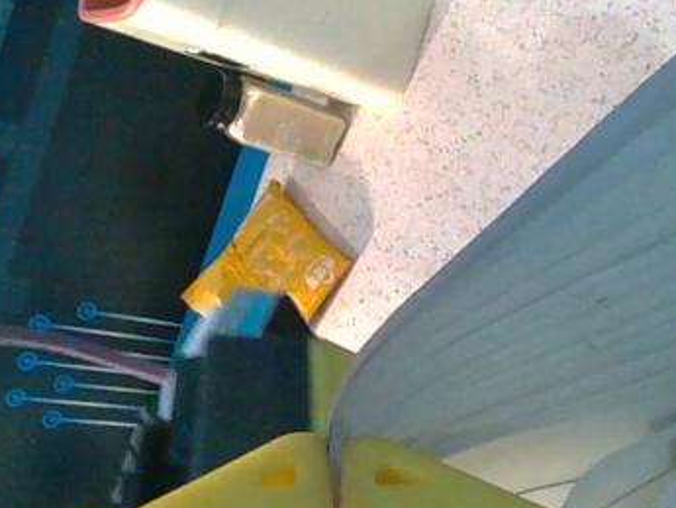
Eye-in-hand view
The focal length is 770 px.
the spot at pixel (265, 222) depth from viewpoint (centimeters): 59.6
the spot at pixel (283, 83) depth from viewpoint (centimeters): 56.9
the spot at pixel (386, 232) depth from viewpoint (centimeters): 52.5
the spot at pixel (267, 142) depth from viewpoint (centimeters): 55.4
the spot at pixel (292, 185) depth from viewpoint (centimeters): 63.2
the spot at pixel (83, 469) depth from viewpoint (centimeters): 76.4
